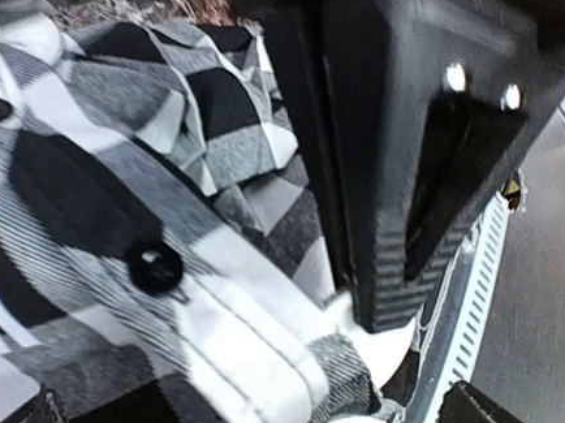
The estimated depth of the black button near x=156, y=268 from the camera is 9 centimeters.
